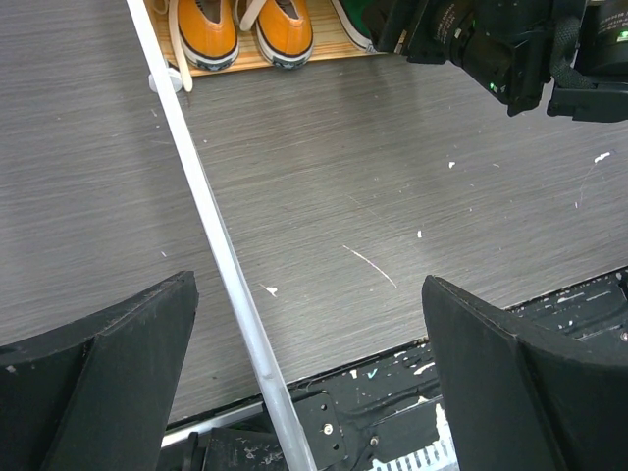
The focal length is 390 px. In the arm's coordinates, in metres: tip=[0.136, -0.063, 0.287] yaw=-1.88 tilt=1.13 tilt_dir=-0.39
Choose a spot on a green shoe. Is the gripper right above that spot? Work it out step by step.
Green shoe: at (356, 29)
Where the gripper would land: (266, 313)
Error right in the picture ≈ 0.093 m
Error up in the picture ≈ 0.338 m
Picture right, in the arm's axes = (cos(yaw), sin(yaw)) = (cos(-1.88), sin(-1.88)) = (-0.304, -0.953)
Picture up, in the arm's axes = (-sin(yaw), cos(yaw)) = (0.953, -0.304)
Move = error right × picture right + error up × picture up = 0.093 × (-0.304, -0.953) + 0.338 × (0.953, -0.304) = (0.294, -0.191) m
Target = tip + move = (0.136, -0.063) + (0.294, -0.191) = (0.430, -0.254) m
Distance to move = √(0.294² + (-0.191)²) = 0.351 m
Lined up (within 0.02 m)? 0.351 ≥ 0.02, so no
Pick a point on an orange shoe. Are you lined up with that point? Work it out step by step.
Orange shoe: at (206, 20)
Where the gripper would land: (266, 313)
Error right in the picture ≈ -0.077 m
Error up in the picture ≈ 0.291 m
Picture right, in the arm's axes = (cos(yaw), sin(yaw)) = (cos(-1.88), sin(-1.88)) = (-0.304, -0.953)
Picture up, in the arm's axes = (-sin(yaw), cos(yaw)) = (0.953, -0.304)
Move = error right × picture right + error up × picture up = -0.077 × (-0.304, -0.953) + 0.291 × (0.953, -0.304) = (0.301, -0.015) m
Target = tip + move = (0.136, -0.063) + (0.301, -0.015) = (0.437, -0.078) m
Distance to move = √(0.301² + (-0.015)²) = 0.301 m
Lined up (within 0.02 m)? 0.301 ≥ 0.02, so no
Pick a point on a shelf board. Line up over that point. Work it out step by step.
Shelf board: at (332, 44)
Where the gripper would land: (266, 313)
Error right in the picture ≈ 0.069 m
Error up in the picture ≈ 0.334 m
Picture right, in the arm's axes = (cos(yaw), sin(yaw)) = (cos(-1.88), sin(-1.88)) = (-0.304, -0.953)
Picture up, in the arm's axes = (-sin(yaw), cos(yaw)) = (0.953, -0.304)
Move = error right × picture right + error up × picture up = 0.069 × (-0.304, -0.953) + 0.334 × (0.953, -0.304) = (0.297, -0.167) m
Target = tip + move = (0.136, -0.063) + (0.297, -0.167) = (0.433, -0.230) m
Distance to move = √(0.297² + (-0.167)²) = 0.341 m
Lined up before the move (within 0.02 m)? 0.341 ≥ 0.02, so no
